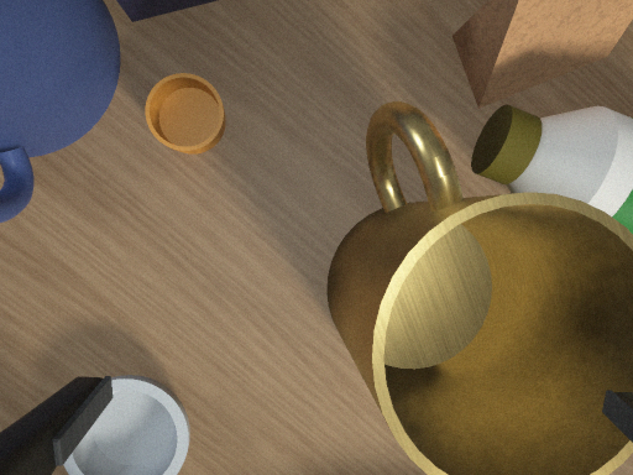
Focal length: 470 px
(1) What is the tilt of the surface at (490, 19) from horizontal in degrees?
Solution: 90°
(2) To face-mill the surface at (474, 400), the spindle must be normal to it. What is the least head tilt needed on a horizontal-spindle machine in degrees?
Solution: 0°
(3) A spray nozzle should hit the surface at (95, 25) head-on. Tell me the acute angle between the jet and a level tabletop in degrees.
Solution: 2°
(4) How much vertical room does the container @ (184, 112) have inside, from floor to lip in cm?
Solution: 1.3 cm
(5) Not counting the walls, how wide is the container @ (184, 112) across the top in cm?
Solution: 2.8 cm
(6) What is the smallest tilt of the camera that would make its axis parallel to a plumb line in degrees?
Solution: 6°
